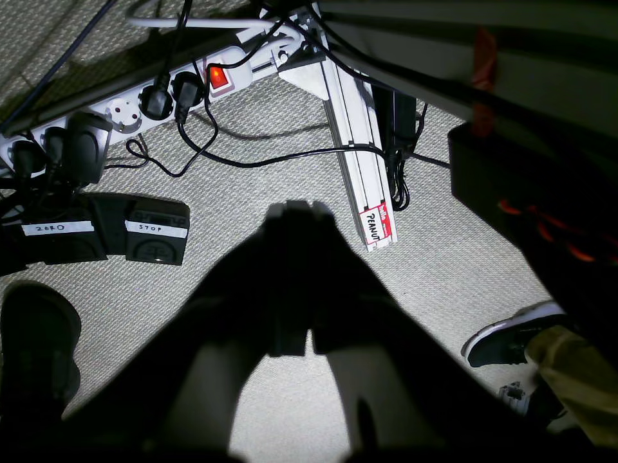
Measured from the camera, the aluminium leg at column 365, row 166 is 54.0 centimeters away.
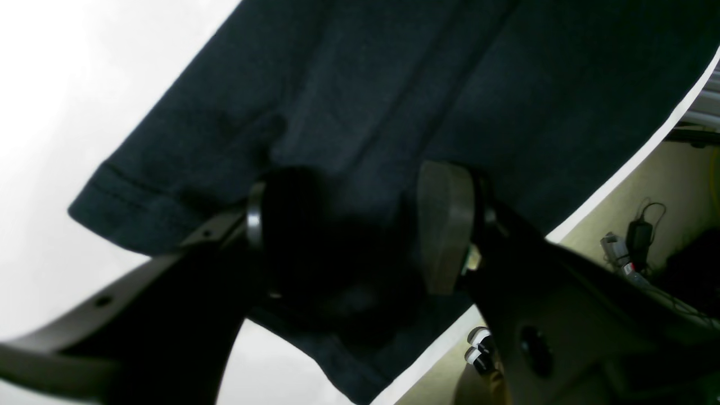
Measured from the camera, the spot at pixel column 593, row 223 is 113.7 centimeters away.
